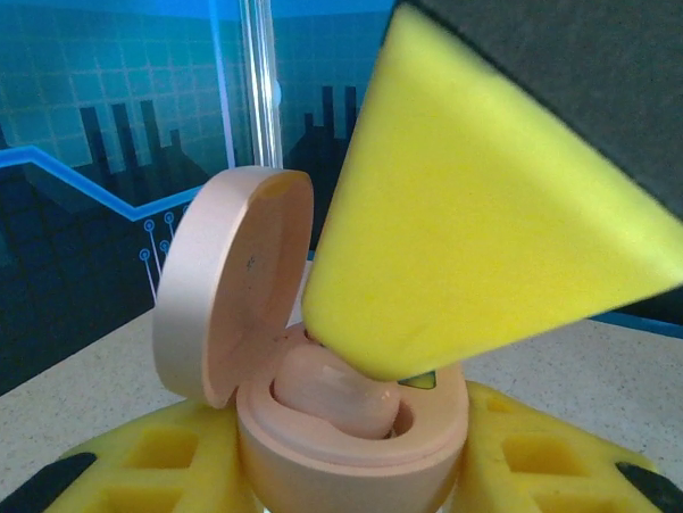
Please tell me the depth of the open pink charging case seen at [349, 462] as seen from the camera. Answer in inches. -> 2.2 inches
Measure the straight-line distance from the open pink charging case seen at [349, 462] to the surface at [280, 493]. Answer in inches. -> 0.5 inches
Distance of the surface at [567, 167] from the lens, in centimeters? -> 3.5 centimeters
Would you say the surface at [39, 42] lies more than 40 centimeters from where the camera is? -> Yes
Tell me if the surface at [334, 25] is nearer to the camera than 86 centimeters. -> Yes
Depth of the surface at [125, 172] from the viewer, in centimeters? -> 59.4 centimeters
